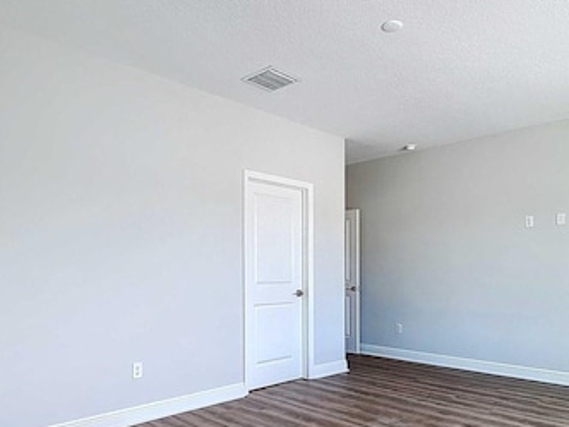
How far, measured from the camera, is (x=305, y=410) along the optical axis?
3746 millimetres

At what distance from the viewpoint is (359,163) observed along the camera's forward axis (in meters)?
6.85

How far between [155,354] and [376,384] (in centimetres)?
238

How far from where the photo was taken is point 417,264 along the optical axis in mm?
5906

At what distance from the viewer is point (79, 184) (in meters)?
3.43

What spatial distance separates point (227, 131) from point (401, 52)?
1.75m

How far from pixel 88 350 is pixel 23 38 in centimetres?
218

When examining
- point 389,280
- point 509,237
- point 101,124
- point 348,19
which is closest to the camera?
point 348,19

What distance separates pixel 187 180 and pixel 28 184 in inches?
49.2

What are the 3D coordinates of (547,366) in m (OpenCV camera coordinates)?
(2.91, 1.69, 4.61)

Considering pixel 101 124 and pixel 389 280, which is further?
pixel 389 280

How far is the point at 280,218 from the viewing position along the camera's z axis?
16.2 ft

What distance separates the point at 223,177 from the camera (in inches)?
171

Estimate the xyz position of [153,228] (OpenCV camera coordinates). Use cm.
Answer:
(-107, 16, 379)

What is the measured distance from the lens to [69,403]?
10.4 ft

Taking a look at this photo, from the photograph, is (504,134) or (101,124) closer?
(101,124)

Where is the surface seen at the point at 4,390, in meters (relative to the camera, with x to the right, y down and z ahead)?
(-1.83, 1.17, 2.90)

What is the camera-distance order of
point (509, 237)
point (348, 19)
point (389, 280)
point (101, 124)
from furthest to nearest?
1. point (389, 280)
2. point (509, 237)
3. point (101, 124)
4. point (348, 19)

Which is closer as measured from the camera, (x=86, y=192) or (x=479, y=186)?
(x=86, y=192)

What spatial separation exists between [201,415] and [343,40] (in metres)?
3.13

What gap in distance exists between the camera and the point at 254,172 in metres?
4.62

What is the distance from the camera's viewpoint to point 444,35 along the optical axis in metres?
3.17

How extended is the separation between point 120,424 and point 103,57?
9.16 ft
